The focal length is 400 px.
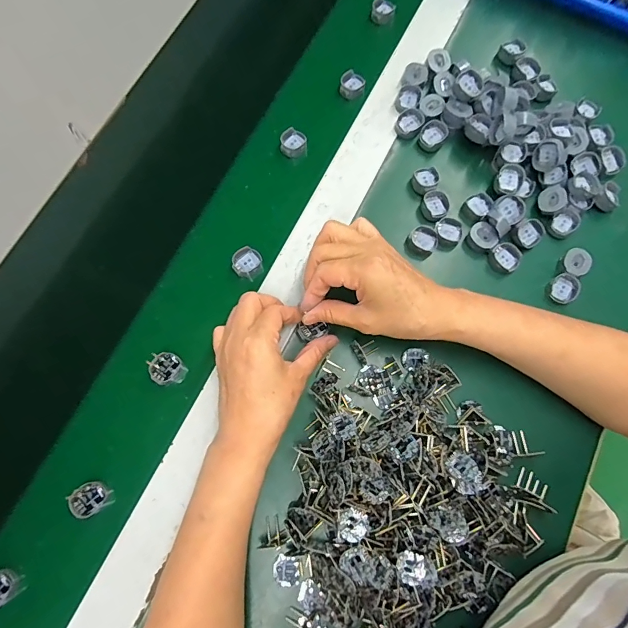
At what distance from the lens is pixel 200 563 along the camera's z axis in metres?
0.27

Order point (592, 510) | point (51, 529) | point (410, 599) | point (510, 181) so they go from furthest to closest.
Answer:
point (592, 510) > point (510, 181) > point (51, 529) > point (410, 599)

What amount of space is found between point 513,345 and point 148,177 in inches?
33.33

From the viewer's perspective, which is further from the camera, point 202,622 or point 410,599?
point 410,599

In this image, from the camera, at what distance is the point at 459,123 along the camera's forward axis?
16.72 inches

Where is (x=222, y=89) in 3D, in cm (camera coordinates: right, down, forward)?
(-21.2, -51.6, 96.6)

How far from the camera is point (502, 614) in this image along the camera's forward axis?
0.27 meters

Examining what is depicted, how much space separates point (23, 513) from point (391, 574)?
0.32 meters

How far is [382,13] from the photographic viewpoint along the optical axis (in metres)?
0.49

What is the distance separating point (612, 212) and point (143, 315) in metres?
0.49

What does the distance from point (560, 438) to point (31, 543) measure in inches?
18.80

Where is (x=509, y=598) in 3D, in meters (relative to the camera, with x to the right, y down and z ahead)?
(0.143, 0.208, 0.281)

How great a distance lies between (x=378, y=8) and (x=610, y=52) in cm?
27.9

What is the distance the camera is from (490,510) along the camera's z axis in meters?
0.33

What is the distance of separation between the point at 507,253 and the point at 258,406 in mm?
285

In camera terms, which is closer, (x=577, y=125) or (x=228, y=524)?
(x=228, y=524)

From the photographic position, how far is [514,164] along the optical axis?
0.40 meters

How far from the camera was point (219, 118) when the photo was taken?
3.174 ft

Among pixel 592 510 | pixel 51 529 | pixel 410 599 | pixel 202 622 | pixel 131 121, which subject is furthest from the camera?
pixel 131 121

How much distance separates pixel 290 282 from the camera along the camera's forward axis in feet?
1.30

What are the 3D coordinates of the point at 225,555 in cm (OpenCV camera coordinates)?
(-6.3, 17.3, 28.0)

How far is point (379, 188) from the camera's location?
16.73 inches

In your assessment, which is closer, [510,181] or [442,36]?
[510,181]
